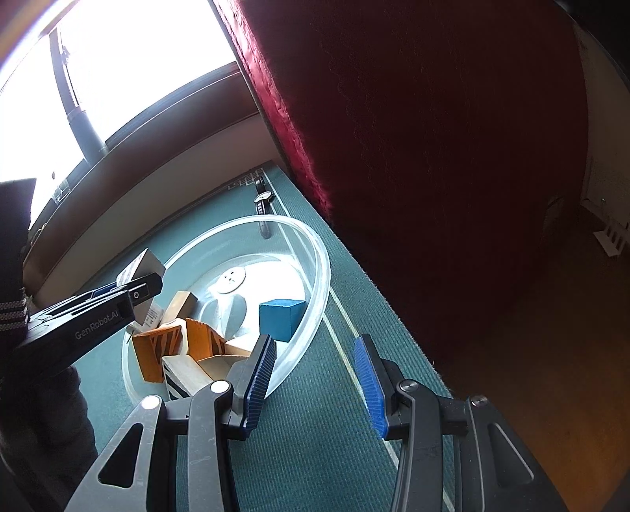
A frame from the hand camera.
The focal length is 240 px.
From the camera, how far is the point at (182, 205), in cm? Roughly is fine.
Roughly 50 centimeters

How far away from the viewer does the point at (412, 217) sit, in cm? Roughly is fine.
Roughly 36 centimeters

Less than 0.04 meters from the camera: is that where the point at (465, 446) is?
No

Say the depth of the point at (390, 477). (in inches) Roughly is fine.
Roughly 4 inches

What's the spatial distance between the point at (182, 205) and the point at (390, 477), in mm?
Roughly 614 millimeters

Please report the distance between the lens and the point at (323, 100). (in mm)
Roughly 235 millimeters

